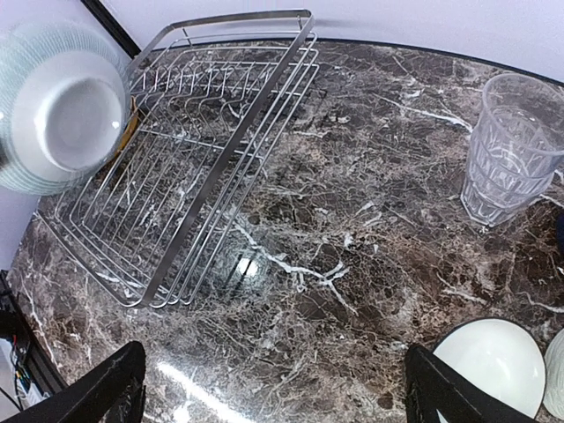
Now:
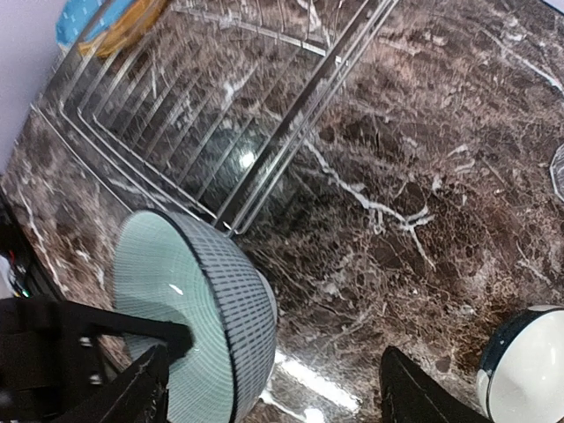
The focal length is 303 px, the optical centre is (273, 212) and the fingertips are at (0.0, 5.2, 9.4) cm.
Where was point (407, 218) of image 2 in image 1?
[325, 274]
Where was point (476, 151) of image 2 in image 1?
[382, 204]
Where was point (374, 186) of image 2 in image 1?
[293, 253]
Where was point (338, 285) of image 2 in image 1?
[273, 340]
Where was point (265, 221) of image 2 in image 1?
[211, 294]
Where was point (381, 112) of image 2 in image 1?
[296, 191]
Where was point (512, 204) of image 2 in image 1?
[425, 240]
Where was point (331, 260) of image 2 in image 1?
[265, 319]
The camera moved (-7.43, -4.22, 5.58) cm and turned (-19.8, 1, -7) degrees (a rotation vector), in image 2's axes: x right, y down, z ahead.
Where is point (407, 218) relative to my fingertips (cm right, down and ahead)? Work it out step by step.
Same point in image 1: (325, 274)
Lens distortion: too large to triangulate
Depth ≈ 25.4 cm
Right of the camera ≈ 12.0 cm
Down from the camera ≈ 0.5 cm
From the fingertips = (right, down, depth) - fingertips = (12.0, 0.5, 25.4) - (0.0, 5.2, 9.4) = (12.0, -4.7, 16.0) cm
Between the fingers? no
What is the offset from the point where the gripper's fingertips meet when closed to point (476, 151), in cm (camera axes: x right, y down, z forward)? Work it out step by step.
Same point in image 1: (382, 204)
Lens distortion: too large to triangulate
Depth ≈ 24.0 cm
Right of the camera ≈ 19.3 cm
Down from the camera ≈ -5.8 cm
From the fingertips = (right, down, depth) - fingertips = (19.3, -5.8, 24.0) - (0.0, 5.2, 9.4) = (19.3, -11.0, 14.6) cm
Between the fingers? no
